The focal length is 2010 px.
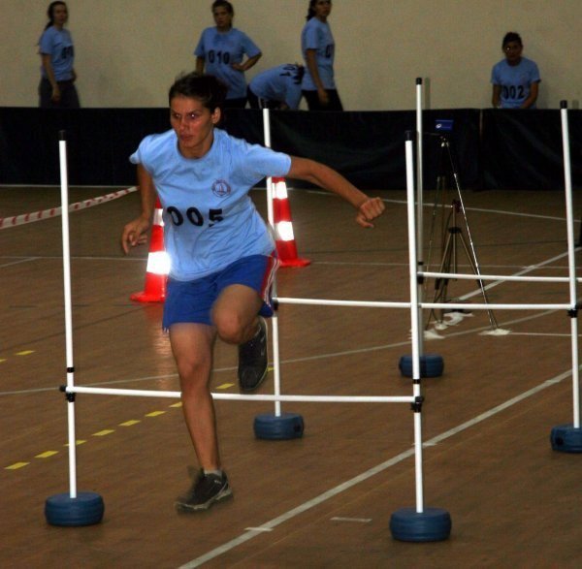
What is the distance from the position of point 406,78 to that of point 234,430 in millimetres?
21577

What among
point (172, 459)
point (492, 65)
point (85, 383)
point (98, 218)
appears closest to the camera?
point (172, 459)

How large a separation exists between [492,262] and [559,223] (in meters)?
4.11

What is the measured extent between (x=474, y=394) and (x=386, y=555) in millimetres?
4227

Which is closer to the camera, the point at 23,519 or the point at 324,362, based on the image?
the point at 23,519

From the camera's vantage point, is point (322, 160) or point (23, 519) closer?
point (23, 519)

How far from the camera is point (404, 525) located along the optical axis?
846 centimetres

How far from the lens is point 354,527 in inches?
345

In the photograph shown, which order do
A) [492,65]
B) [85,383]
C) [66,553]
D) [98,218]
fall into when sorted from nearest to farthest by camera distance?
1. [66,553]
2. [85,383]
3. [98,218]
4. [492,65]

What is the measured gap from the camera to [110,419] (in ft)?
39.0

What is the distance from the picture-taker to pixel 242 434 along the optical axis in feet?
37.1

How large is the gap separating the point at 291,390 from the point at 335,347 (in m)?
2.00

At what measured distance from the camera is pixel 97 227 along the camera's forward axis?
994 inches

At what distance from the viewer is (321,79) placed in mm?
29725

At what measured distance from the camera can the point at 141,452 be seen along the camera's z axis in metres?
10.8

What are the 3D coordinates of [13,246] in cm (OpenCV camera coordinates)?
(-318, -43, 2298)

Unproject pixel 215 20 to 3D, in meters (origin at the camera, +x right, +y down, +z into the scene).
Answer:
(-1.14, -4.02, 30.55)

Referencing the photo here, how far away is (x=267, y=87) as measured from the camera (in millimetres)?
30214

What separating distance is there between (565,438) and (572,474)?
1.84ft

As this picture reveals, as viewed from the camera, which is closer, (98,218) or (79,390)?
(79,390)

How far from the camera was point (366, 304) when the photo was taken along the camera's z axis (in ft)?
34.9

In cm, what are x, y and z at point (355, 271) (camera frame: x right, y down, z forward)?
(63, -12, 1967)

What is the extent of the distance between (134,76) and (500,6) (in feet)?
23.0
